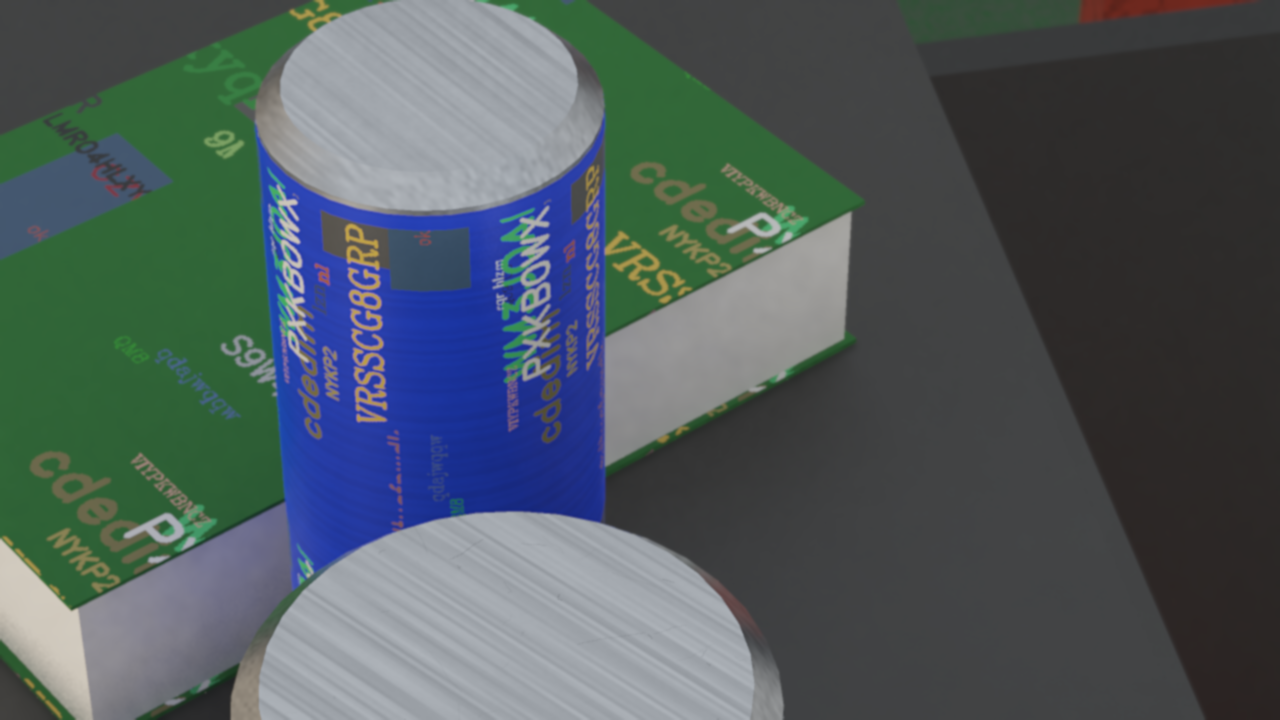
<question>Between the can near column 433, row 272 and the spot at column 947, row 490, what's the distance?
(A) 30.9 cm (B) 17.0 cm</question>
<answer>B</answer>
<question>How far is the can near column 433, row 272 from where the picture was taken?
(A) 27.5 cm (B) 7.8 cm (C) 14.7 cm (D) 51.6 cm</question>
<answer>D</answer>
<question>If I'm looking through this camera, how far away is the spot at column 297, row 155?
(A) 51.5 cm (B) 32.1 cm</question>
<answer>A</answer>
<question>I'd like to know which is nearer the camera: the spot at column 456, row 218 or the spot at column 74, row 471.
(A) the spot at column 456, row 218 (B) the spot at column 74, row 471</question>
<answer>A</answer>
